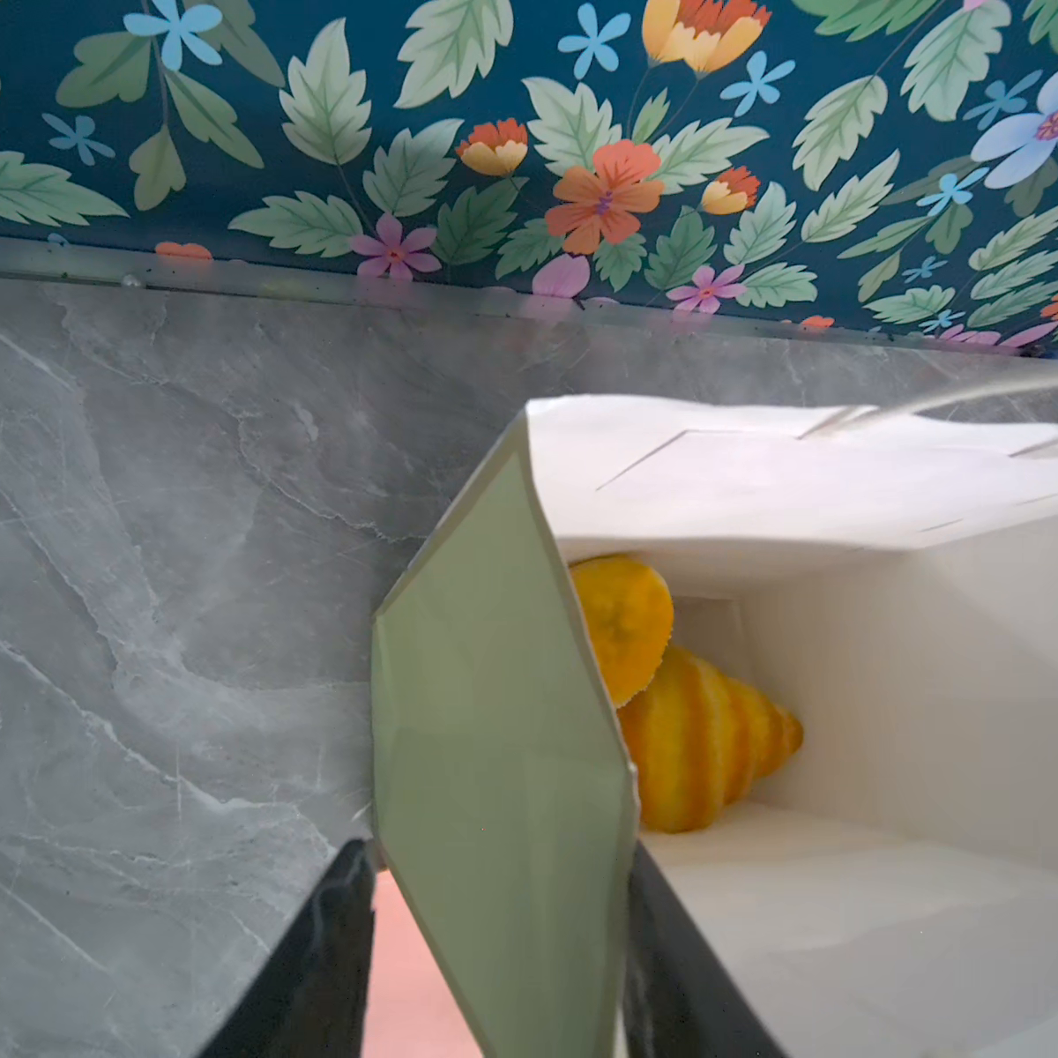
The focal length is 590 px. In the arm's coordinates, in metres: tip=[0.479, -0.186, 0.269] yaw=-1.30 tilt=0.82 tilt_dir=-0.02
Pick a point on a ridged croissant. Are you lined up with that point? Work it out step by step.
Ridged croissant: at (711, 741)
Where the gripper would land, going straight down: (353, 781)
Gap right in the image ≈ 0.147 m
Gap up in the image ≈ 0.018 m
Image right, in the arm's axes = (cos(yaw), sin(yaw)) = (cos(-1.30), sin(-1.30)) = (0.267, -0.964)
Image up, in the arm's axes = (-sin(yaw), cos(yaw)) = (0.964, 0.267)
Move = gap right * image right + gap up * image up = 0.147 * (0.267, -0.964) + 0.018 * (0.964, 0.267) = (0.057, -0.137) m
Goal = tip + move = (0.479, -0.186) + (0.057, -0.137) = (0.536, -0.323) m
Length of the move = sqrt(0.057^2 + (-0.137)^2) = 0.148 m
Lined up (within 0.02 m)? 0.148 >= 0.02, so no
